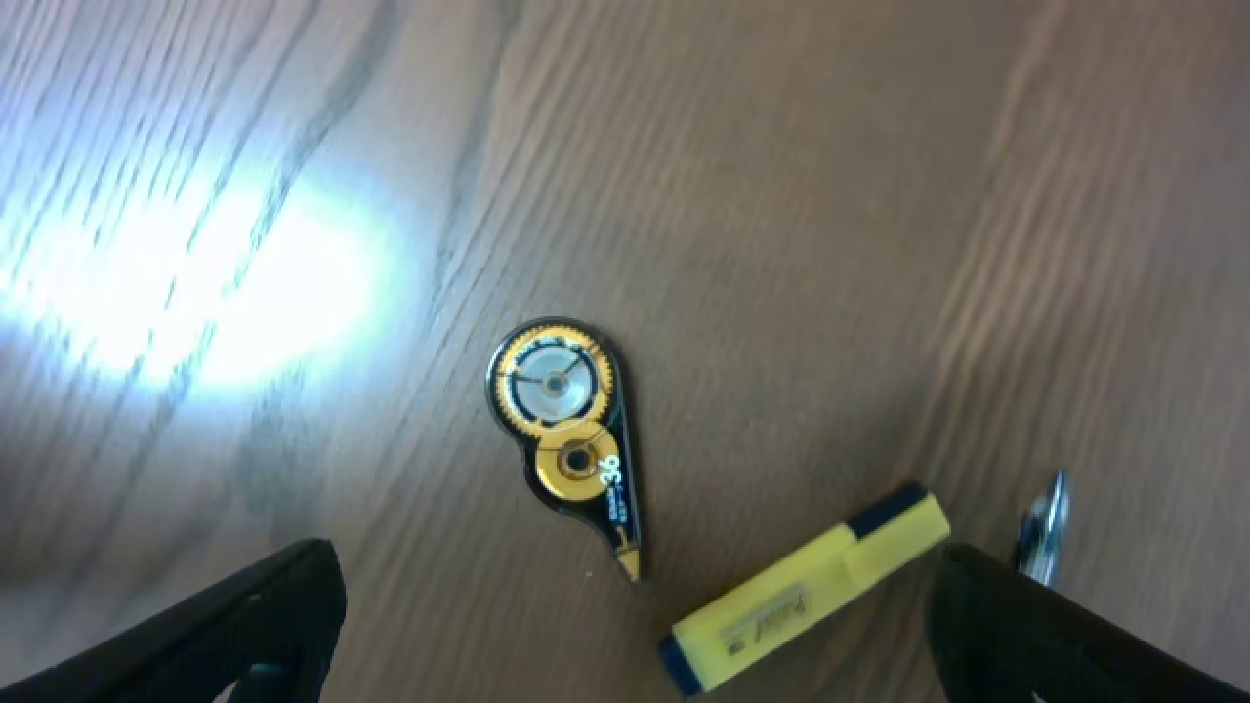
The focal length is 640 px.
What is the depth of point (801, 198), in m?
0.242
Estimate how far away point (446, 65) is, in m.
0.227
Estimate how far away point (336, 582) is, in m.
0.095
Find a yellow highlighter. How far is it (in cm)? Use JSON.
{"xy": [817, 578], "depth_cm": 23.0}
